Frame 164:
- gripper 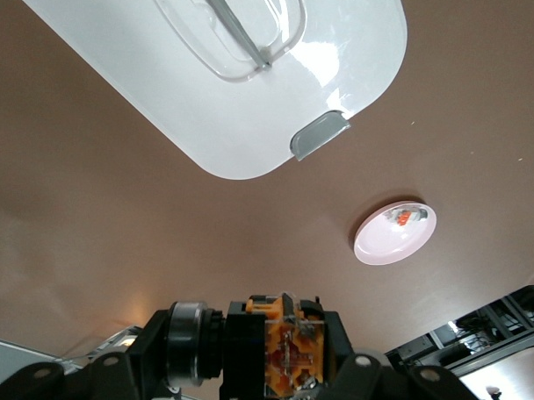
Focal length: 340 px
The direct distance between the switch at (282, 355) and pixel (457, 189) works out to sixty-eight centimetres.
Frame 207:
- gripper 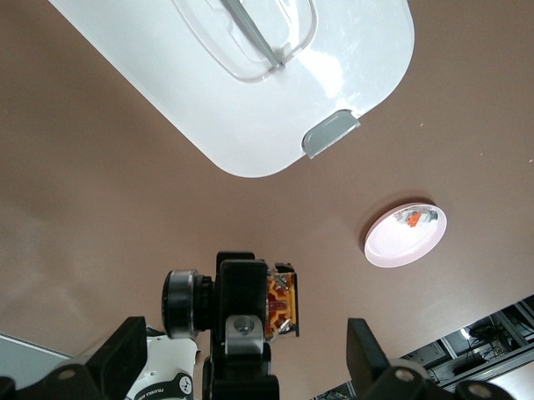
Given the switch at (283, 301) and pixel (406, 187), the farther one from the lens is pixel (406, 187).
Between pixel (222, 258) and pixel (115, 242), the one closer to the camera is pixel (222, 258).
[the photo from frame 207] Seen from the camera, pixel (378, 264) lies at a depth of seventy-six centimetres.
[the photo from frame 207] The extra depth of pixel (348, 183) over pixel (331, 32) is thirty-one centimetres.
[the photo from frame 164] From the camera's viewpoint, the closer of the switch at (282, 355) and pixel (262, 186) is the switch at (282, 355).
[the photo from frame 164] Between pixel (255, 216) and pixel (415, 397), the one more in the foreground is pixel (415, 397).
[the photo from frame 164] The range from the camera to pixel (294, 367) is thirteen centimetres.
